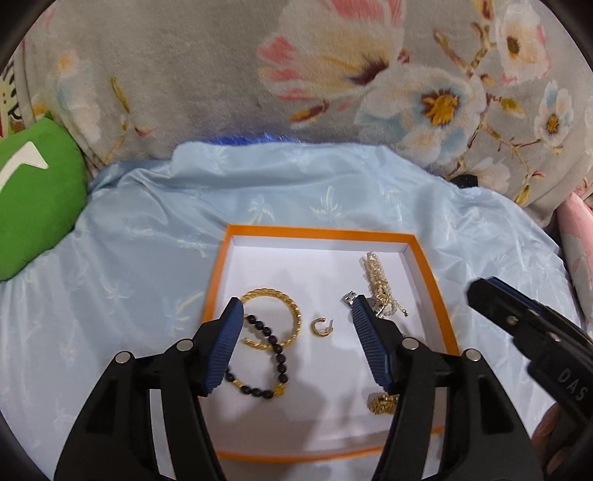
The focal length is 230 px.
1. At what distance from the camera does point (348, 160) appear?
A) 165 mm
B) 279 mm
B)
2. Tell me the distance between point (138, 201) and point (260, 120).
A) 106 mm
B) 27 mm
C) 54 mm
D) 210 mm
D)
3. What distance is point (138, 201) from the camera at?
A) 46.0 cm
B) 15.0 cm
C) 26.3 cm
C)
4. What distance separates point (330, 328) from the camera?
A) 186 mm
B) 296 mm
A)
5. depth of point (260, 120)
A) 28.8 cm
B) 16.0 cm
A)
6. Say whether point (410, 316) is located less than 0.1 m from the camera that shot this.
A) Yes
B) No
B)
